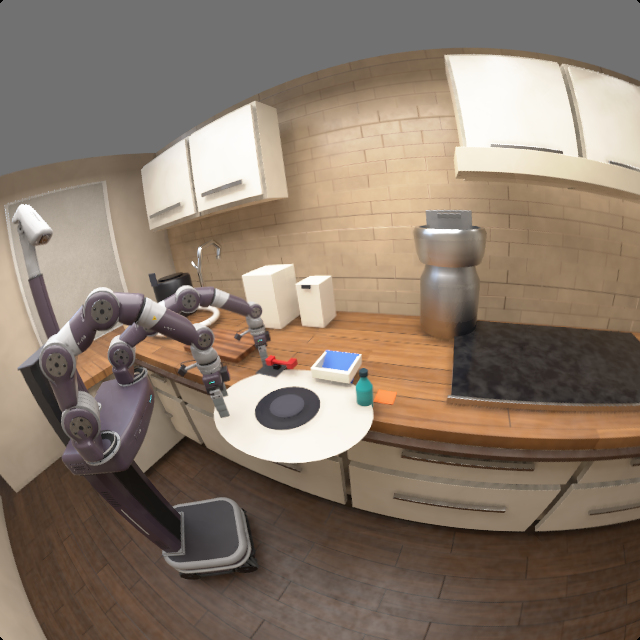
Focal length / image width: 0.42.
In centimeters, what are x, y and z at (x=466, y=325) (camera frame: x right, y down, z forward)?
(63.0, 2.4, 105.2)

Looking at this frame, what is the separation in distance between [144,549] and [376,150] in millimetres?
2892

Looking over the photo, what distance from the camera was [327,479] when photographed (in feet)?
3.598

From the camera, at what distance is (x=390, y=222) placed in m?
1.670

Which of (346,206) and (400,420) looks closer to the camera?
(400,420)

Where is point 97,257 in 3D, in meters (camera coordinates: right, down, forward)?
(-2.094, -0.588, 1.906)

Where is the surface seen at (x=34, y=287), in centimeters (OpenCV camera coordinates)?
(-78.7, -9.0, 44.5)

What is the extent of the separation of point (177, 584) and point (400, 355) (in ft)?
5.478

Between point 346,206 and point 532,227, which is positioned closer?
point 532,227

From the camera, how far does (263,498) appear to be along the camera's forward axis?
4.548ft

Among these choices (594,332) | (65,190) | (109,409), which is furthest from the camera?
(65,190)

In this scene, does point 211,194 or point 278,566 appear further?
point 211,194

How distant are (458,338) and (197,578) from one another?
1761mm

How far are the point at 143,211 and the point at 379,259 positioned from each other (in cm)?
250.9

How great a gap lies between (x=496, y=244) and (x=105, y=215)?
3.255 meters

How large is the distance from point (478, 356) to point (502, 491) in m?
0.544

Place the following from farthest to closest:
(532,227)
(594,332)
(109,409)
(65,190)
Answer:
1. (65,190)
2. (532,227)
3. (594,332)
4. (109,409)

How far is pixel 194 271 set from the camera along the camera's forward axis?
270.6 cm

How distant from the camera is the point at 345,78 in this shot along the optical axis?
1.332 meters

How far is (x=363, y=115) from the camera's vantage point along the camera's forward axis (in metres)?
1.420

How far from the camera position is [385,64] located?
1.182m

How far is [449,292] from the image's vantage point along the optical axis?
3.312ft

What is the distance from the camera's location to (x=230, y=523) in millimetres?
1011
